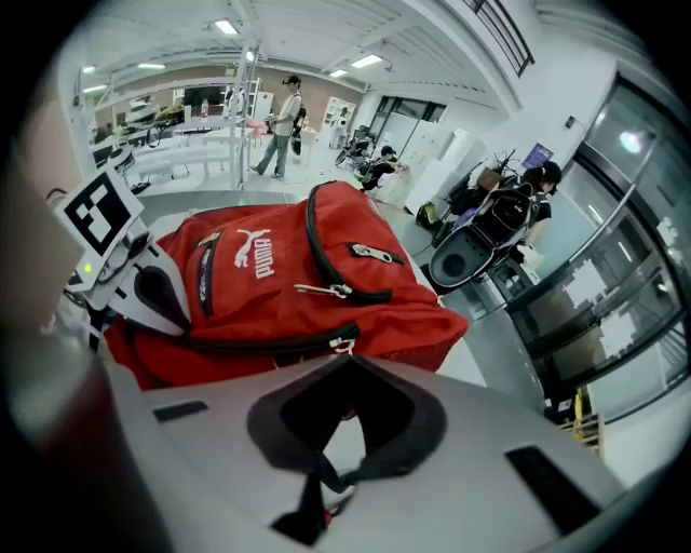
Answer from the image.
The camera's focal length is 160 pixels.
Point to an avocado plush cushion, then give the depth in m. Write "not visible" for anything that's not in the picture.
not visible
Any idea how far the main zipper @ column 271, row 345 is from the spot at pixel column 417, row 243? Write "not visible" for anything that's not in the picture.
2.28 m
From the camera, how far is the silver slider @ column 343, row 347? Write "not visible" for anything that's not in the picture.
0.13 m
